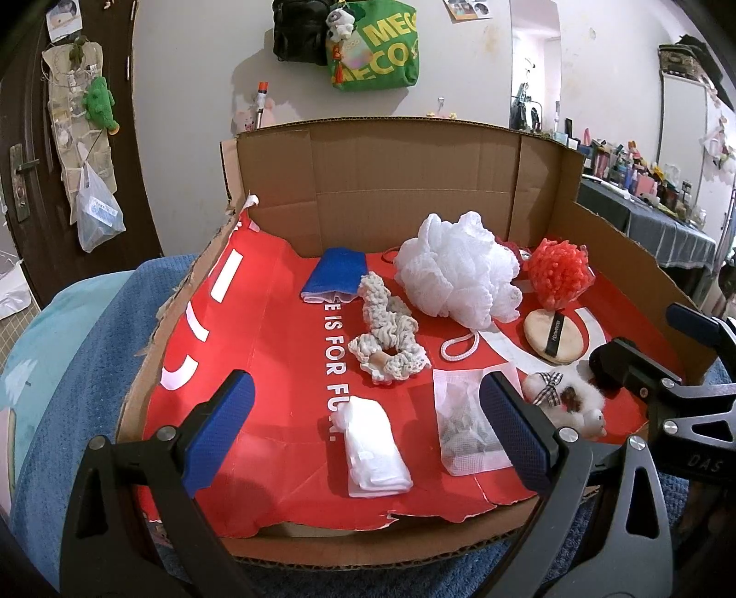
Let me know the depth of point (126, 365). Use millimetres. I'd say 161 mm.
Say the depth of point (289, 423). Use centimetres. Roughly 13.3 cm from the viewpoint.
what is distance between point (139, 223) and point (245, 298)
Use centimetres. Close to 132.8 cm.
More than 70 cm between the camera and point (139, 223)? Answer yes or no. Yes.
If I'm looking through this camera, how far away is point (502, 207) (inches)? It's about 10.2 in away.
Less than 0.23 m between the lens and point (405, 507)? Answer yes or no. Yes.
